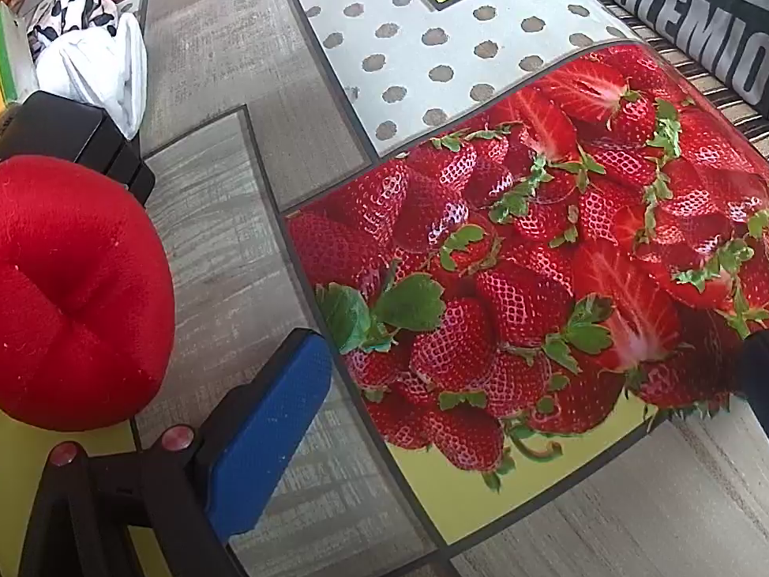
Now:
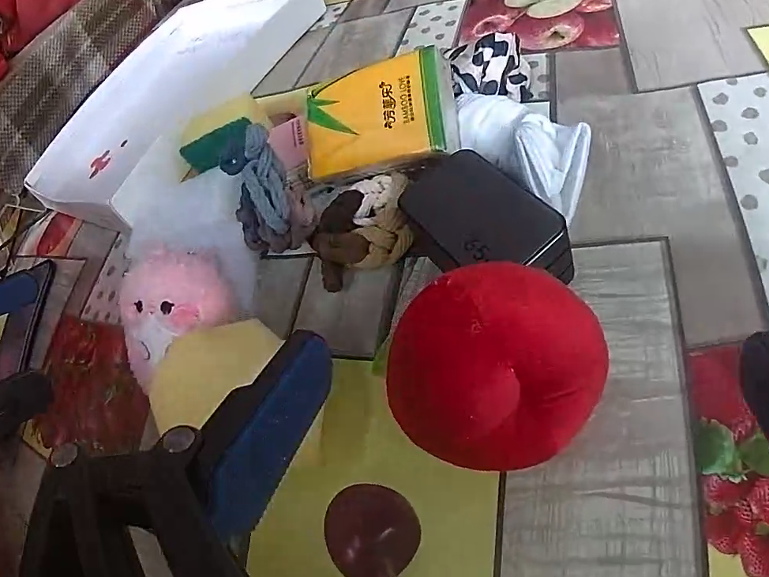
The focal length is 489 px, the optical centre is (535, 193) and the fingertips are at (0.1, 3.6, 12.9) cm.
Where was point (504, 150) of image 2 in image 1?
[64, 76]
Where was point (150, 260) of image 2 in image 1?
out of view
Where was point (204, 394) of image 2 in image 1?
out of view
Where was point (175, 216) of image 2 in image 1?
out of view
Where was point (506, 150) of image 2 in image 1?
[65, 75]
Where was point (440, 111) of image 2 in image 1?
[9, 65]
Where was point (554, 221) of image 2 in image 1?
[94, 117]
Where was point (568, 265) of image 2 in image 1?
[139, 169]
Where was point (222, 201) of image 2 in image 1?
out of view
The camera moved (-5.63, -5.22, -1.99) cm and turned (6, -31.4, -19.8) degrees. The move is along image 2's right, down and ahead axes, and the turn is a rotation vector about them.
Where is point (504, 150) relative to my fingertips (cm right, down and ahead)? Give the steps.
In image 1: (64, 76)
Lens distortion: too large to triangulate
Estimated depth ≈ 21.6 cm
Right of the camera = (x − centre x) × depth ÷ focal length = (504 − 535) × 21.6 ÷ 489 = -1.4 cm
Down from the camera = (y − centre y) × depth ÷ focal length = (150 − 193) × 21.6 ÷ 489 = -1.9 cm
From the fingertips = (right, down, depth) − fingertips = (-1.4, -1.9, 21.6) − (0.1, 3.6, 12.9) = (-1.5, -5.5, 8.7) cm
If I closed now, would that point be between the fingertips? no
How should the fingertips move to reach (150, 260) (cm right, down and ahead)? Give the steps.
In image 1: out of view, so can't triangulate
Estimated depth ≈ 17.3 cm
Right of the camera ≈ -17.9 cm
Down from the camera ≈ 3.1 cm
From the fingertips = (right, down, depth) − fingertips = (-17.9, 3.1, 17.3) − (0.1, 3.6, 12.9) = (-18.0, -0.5, 4.4) cm
If I closed now, would that point be between the fingertips? no
